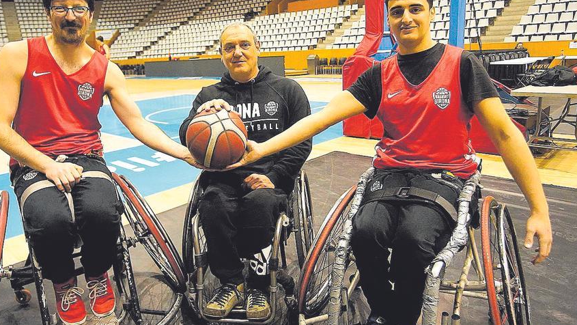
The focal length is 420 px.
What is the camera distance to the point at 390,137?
1.84m

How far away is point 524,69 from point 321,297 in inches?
311

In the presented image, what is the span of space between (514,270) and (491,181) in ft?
7.82

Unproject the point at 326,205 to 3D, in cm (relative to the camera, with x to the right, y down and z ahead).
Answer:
(30, 34, 341)

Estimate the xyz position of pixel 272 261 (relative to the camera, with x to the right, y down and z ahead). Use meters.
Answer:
(-0.08, 0.45, 1.93)

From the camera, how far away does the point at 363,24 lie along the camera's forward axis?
15.3 metres

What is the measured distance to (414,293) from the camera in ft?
5.06

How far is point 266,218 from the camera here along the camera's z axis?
2012 millimetres

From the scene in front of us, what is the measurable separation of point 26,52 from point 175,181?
7.78ft

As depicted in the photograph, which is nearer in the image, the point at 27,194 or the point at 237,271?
the point at 27,194

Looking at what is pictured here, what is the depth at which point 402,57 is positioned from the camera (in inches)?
70.3

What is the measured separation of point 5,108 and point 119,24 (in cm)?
2642

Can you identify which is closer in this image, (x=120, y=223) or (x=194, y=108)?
(x=120, y=223)

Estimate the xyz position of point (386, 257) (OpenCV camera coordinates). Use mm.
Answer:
(357, 349, 1585)

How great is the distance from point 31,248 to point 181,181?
245 centimetres

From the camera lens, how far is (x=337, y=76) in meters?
14.7

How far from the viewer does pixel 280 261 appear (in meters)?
2.48

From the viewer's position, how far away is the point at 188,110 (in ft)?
27.5

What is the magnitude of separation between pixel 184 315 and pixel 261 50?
16.7 m

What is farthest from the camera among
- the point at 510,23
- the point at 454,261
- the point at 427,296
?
the point at 510,23

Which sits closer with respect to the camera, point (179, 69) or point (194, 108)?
point (194, 108)

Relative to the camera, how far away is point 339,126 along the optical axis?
21.2 ft

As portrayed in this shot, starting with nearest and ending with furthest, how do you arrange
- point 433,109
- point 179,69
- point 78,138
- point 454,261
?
point 433,109
point 78,138
point 454,261
point 179,69
